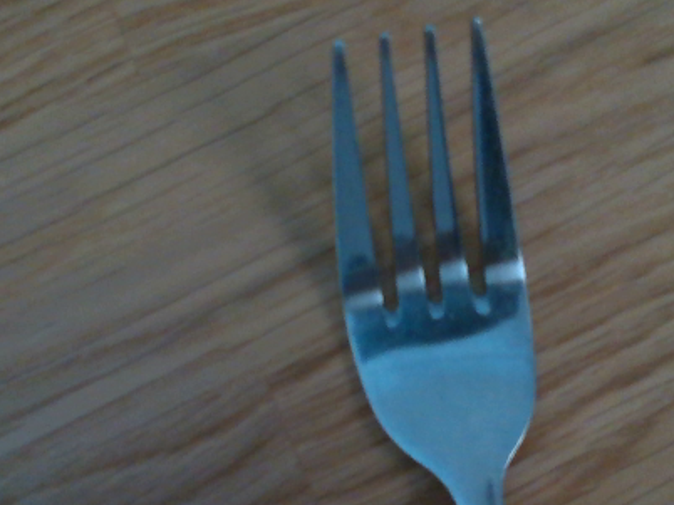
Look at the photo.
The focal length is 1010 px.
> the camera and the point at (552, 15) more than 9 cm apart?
Yes.
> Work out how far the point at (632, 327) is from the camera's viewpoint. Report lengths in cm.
15.5 cm.
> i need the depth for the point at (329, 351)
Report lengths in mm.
151 mm.
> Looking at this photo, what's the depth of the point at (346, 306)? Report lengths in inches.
5.9 in.
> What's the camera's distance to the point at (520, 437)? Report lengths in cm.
14.8 cm.
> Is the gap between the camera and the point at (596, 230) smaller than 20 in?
Yes.
